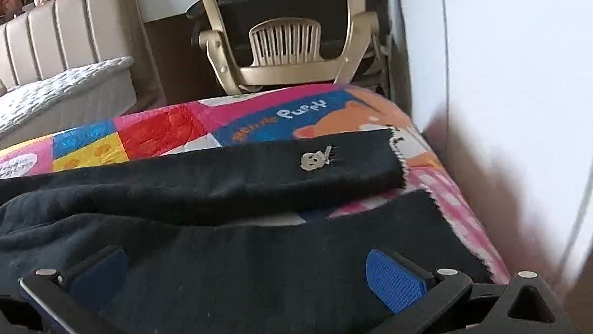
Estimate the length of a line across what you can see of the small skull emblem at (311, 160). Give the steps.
Actual size: about 2.6 cm
Opposite edges: (300, 164), (330, 155)
Size in the image = sqrt((330 - 300)^2 + (164 - 155)^2) = 31 px
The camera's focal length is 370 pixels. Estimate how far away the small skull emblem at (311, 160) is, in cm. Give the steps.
Depth = focal length * actual size / size in the image = 370 * 2.6 / 31 = 31.0 cm
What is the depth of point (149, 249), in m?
0.243
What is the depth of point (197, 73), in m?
1.682
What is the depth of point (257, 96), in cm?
46.8
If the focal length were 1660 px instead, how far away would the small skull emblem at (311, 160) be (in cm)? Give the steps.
Depth = focal length * actual size / size in the image = 1660 * 2.6 / 31 = 139.2 cm
